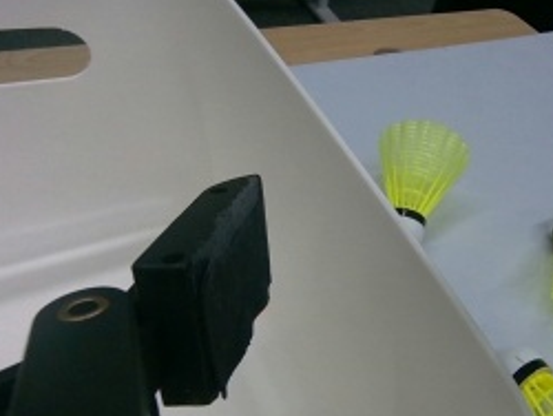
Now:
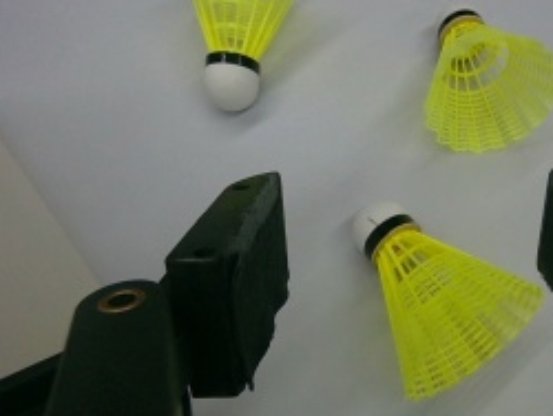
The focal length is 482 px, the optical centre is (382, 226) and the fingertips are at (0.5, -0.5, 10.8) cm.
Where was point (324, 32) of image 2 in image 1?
[464, 209]
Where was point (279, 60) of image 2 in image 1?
[433, 224]
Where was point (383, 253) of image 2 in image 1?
[525, 390]
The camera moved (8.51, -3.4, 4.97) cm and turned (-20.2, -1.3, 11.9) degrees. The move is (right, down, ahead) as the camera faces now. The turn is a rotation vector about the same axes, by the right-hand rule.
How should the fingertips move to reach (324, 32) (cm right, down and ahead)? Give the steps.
Same point in image 1: (464, 209)
Lens distortion: small
With the camera's turn undone = (464, 209) rotated by (20.2, 1.3, -11.9) degrees = (458, 10)
Shift in x = 458 − 324 = 134 px
Pixels from centre = 458 − 382 = 76 px
Depth = (focal length × move right − pixels from centre × move ahead) / shift = (482 × 8.51 − 76 × 4.97) / 134 = (4101.82 − 377.72) / 134 = 3724.1 / 134 = 27.8 cm
Right of the camera = (x − centre x) × depth / focal length = (324 − 382) × 27.8 / 482 = -3.3 cm
Down from the camera = (y − centre y) × depth / focal length = (32 − 226) × 27.8 / 482 = -11.2 cm
Offset = (right, down, depth) − fingertips = (-3.3, -11.2, 27.8) − (0.5, -0.5, 10.8) = (-3.8, -10.7, 17.0) cm
Between the fingers? no
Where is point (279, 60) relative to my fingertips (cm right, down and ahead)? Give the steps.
Same point in image 1: (433, 224)
Lens distortion: small
With the camera's turn undone = (433, 224) rotated by (20.2, 1.3, -11.9) degrees = (428, 34)
Shift in x = 428 − 279 = 149 px
Pixels from centre = 428 − 382 = 46 px
Depth = (focal length × move right − pixels from centre × move ahead) / shift = (482 × 8.51 − 46 × 4.97) / 149 = (4101.82 − 228.62) / 149 = 3873.2 / 149 = 26.0 cm
Right of the camera = (x − centre x) × depth / focal length = (279 − 382) × 26.0 / 482 = -5.6 cm
Down from the camera = (y − centre y) × depth / focal length = (60 − 226) × 26.0 / 482 = -9.0 cm
Offset = (right, down, depth) − fingertips = (-5.6, -9.0, 26.0) − (0.5, -0.5, 10.8) = (-6.1, -8.5, 15.2) cm
Between the fingers? no
